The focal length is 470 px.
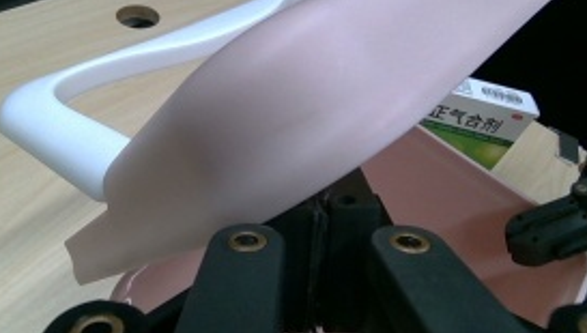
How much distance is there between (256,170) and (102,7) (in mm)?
527

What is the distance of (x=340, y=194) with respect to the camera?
88mm

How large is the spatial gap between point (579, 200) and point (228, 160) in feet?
0.822

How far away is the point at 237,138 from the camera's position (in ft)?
0.255

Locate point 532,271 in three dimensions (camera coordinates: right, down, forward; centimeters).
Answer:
(14.4, 6.4, 29.5)

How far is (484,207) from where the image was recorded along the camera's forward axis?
0.980ft

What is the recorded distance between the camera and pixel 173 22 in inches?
20.94

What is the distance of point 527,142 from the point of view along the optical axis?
53.6 centimetres

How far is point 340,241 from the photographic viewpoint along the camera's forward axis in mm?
84

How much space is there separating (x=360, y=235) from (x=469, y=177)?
23.1 centimetres

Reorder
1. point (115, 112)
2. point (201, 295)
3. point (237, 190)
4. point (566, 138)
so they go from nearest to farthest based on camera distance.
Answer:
point (201, 295) → point (237, 190) → point (115, 112) → point (566, 138)

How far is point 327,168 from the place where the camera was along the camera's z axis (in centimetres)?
7.9

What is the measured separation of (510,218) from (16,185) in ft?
1.145

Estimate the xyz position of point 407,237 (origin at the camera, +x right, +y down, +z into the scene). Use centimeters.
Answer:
(1.8, 1.1, 7.7)

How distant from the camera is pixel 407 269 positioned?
0.225 feet

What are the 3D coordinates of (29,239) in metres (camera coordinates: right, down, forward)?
(-0.188, 0.052, 0.321)

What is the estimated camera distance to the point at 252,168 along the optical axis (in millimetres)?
79

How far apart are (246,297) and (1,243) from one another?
0.323 metres

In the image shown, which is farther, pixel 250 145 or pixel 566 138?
pixel 566 138

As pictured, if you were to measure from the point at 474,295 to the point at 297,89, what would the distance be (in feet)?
0.127

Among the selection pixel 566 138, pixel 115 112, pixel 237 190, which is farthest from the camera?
pixel 566 138

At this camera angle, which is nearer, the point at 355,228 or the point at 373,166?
the point at 355,228

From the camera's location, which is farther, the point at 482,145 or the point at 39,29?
the point at 39,29
